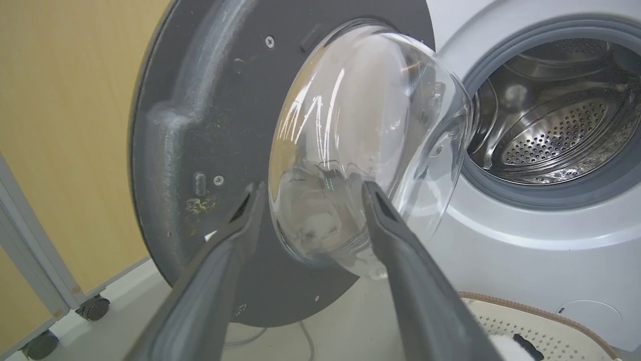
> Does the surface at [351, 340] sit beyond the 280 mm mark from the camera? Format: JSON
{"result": true}
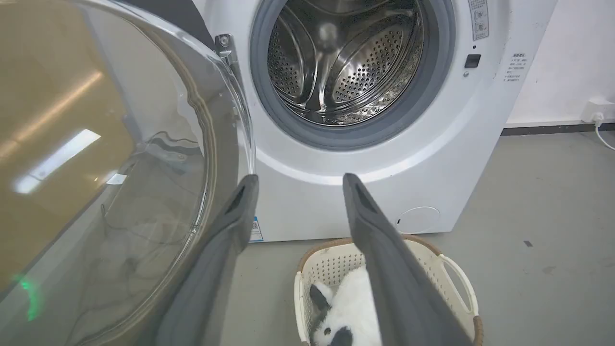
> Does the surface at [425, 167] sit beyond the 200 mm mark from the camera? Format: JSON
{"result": true}
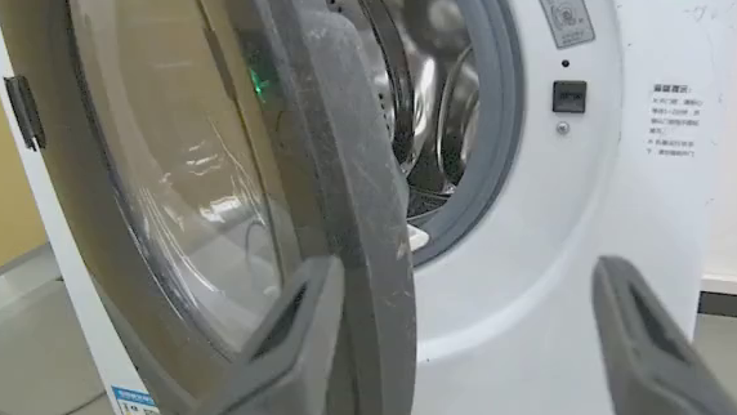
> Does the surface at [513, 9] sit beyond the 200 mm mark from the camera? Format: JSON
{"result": true}
